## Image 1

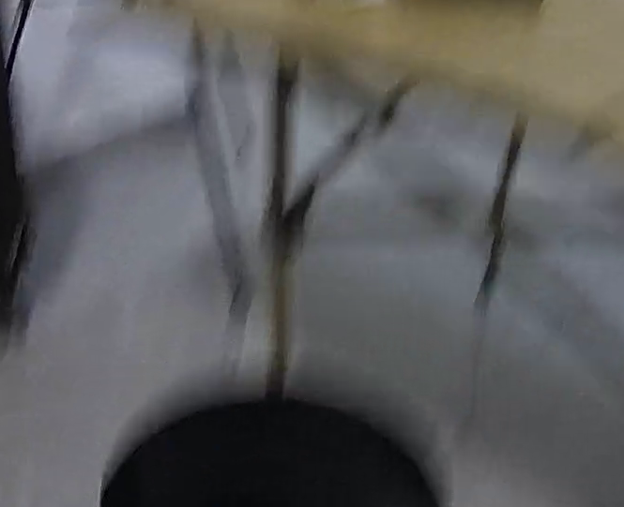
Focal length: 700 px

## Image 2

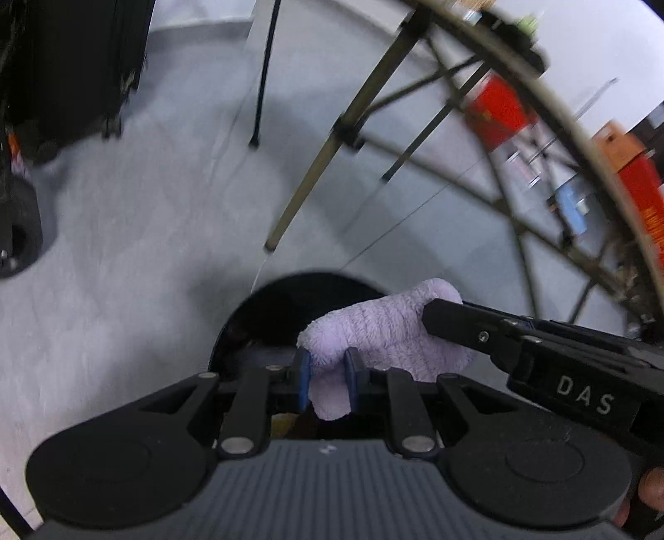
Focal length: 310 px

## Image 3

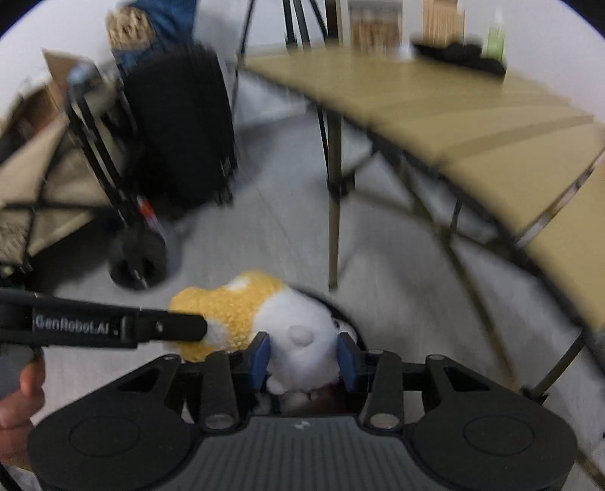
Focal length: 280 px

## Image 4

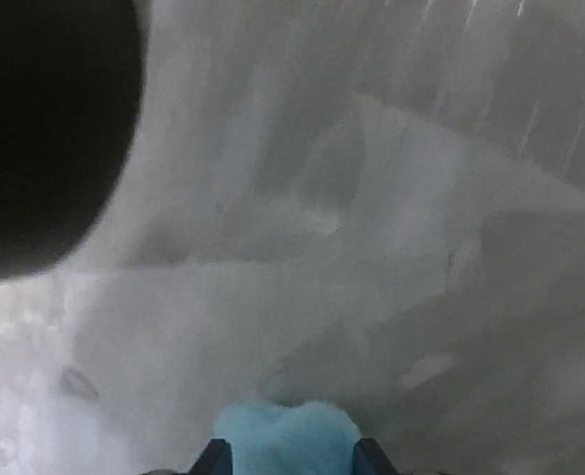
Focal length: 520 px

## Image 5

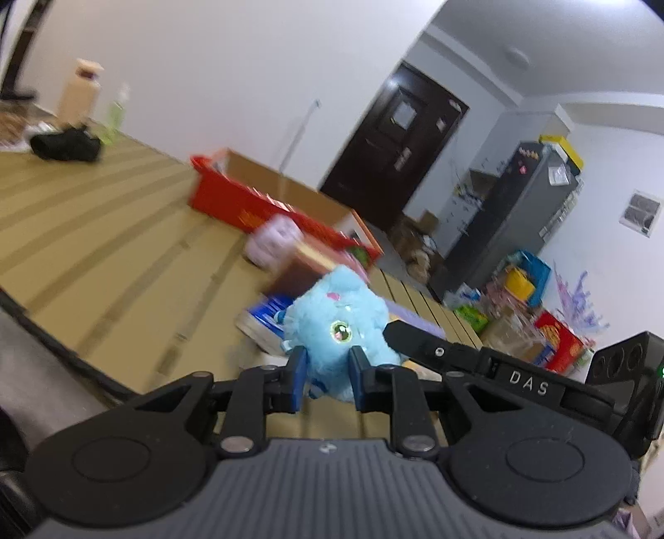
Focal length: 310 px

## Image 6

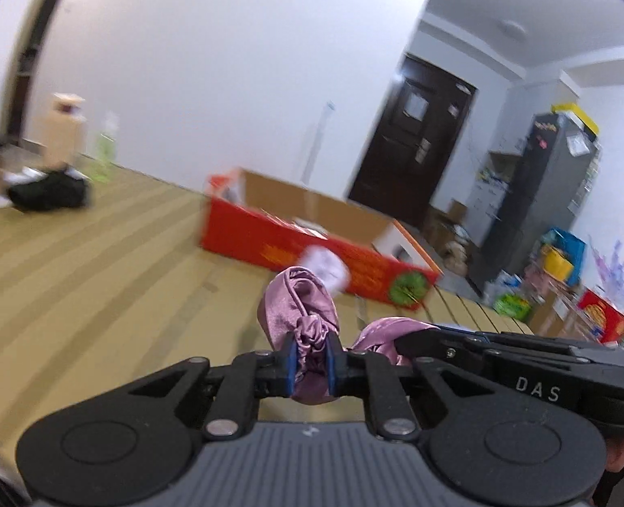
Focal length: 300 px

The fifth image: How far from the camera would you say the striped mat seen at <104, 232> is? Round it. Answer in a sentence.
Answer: Its depth is about 27 centimetres.
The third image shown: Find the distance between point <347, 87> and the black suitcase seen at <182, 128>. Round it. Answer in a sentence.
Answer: They're about 61 centimetres apart.
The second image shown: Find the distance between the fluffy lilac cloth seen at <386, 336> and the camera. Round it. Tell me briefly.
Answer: Around 16 centimetres.
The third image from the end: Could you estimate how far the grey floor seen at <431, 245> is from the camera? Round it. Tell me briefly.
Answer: Depth: 16 centimetres.
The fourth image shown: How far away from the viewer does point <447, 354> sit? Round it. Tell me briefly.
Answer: Close to 16 centimetres.
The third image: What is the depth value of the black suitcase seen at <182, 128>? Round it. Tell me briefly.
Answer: 63 centimetres.
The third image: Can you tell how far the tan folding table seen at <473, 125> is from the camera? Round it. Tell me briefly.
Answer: 15 centimetres from the camera.
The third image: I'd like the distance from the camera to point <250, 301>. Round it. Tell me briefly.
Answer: 17 centimetres.
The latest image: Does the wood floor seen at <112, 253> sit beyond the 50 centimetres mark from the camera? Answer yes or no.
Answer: No
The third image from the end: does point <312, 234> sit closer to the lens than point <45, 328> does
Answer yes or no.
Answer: Yes
